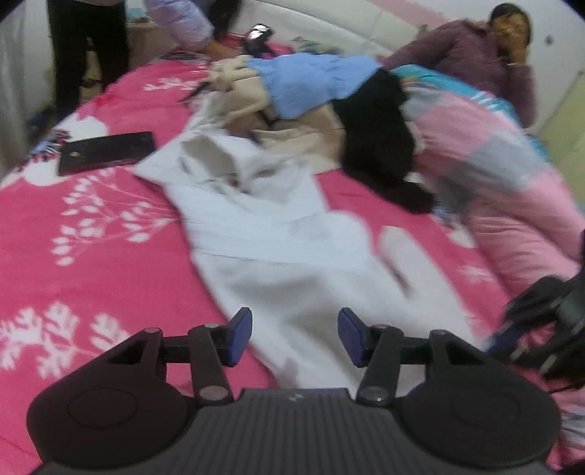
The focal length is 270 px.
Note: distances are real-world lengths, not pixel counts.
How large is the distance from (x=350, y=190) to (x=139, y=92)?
0.473 metres

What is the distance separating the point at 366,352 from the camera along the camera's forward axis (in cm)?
9.5

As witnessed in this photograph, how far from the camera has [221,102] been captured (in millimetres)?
395

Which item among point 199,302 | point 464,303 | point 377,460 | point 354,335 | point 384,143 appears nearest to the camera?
point 377,460

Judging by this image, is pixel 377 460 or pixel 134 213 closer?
pixel 377 460

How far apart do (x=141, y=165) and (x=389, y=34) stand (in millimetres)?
1278

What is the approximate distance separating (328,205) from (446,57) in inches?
33.91

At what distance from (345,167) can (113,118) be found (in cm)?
43.6

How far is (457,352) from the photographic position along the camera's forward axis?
7.7cm

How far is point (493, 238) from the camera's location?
1.618 feet

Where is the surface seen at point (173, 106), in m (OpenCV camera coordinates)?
(-0.230, -0.278, 0.434)

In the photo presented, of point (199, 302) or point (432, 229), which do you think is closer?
point (199, 302)

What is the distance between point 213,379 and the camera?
0.215 feet

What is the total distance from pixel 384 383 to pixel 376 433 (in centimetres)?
1.8

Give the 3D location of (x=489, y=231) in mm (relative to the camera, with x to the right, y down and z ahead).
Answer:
(439, -48, 503)

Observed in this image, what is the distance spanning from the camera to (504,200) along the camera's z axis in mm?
454

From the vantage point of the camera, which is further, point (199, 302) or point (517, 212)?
point (517, 212)

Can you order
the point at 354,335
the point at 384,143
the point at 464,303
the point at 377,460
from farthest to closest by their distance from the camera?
the point at 384,143, the point at 464,303, the point at 354,335, the point at 377,460

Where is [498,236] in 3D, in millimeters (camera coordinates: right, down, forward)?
(450, -36, 484)

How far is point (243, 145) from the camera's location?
0.332 meters

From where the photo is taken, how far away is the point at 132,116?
1.244 feet

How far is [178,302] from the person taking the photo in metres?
0.232

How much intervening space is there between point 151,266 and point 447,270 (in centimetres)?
42.0
